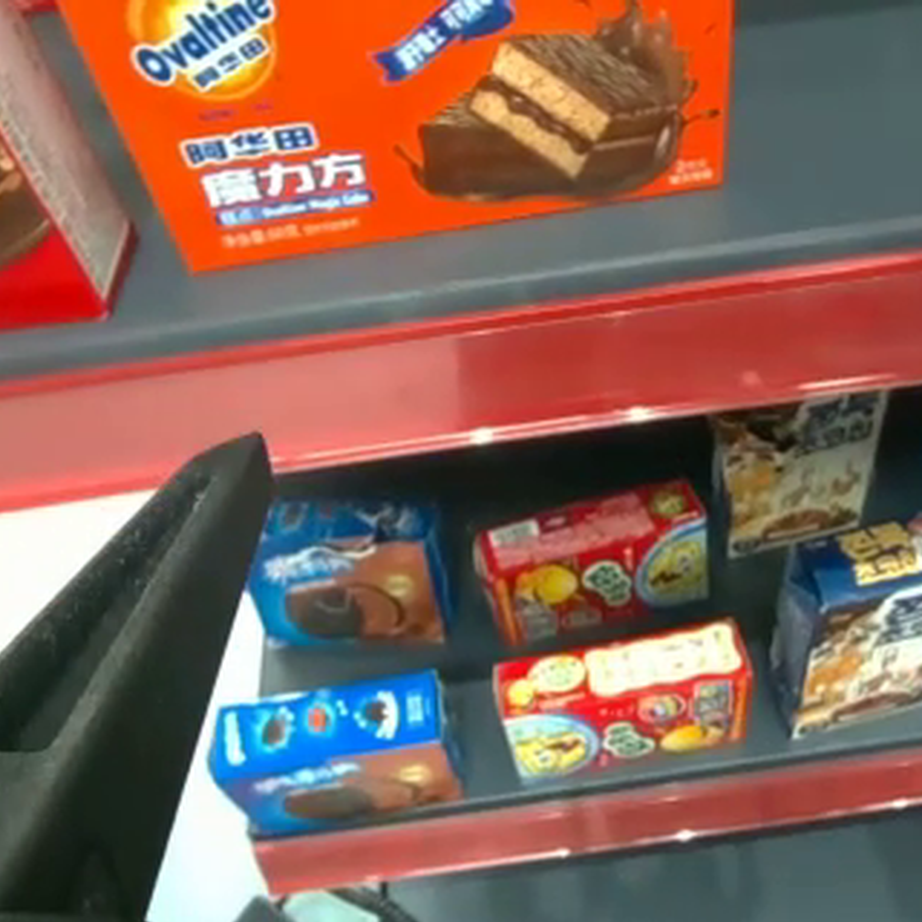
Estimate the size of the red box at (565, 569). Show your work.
Real size: about 13.3 cm
Endpoints: (486, 588), (705, 536)
Apparent size = sqrt((705 - 486)^2 + (588 - 536)^2) = 225 px
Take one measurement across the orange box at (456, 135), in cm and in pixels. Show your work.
Real size: about 14.2 cm
Endpoints: (125, 135), (724, 135)
Apparent size = 724 - 125 = 599 px
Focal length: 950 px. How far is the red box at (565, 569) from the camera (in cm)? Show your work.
Depth = focal length * real size / apparent size = 950 * 13.3 / 225 = 56.2 cm
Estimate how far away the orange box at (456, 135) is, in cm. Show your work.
Depth = focal length * real size / apparent size = 950 * 14.2 / 599 = 22.5 cm
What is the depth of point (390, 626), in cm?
60.3
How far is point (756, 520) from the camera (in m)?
0.58
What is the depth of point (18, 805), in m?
0.07
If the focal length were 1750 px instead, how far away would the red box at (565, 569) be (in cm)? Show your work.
Depth = focal length * real size / apparent size = 1750 * 13.3 / 225 = 103.4 cm
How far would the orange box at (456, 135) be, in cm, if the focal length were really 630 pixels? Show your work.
Depth = focal length * real size / apparent size = 630 * 14.2 / 599 = 14.9 cm
